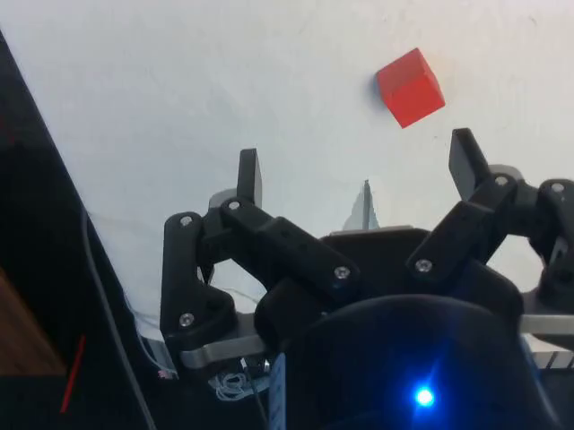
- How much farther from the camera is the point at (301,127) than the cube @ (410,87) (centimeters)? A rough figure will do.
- 10 centimeters
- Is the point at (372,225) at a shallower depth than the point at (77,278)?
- Yes
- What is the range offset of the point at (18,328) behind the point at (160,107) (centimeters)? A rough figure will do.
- 40 centimeters
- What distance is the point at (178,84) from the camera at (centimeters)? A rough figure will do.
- 60 centimeters
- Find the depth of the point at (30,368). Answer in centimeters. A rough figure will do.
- 113 centimeters
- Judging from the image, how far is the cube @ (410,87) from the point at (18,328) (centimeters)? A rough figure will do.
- 85 centimeters
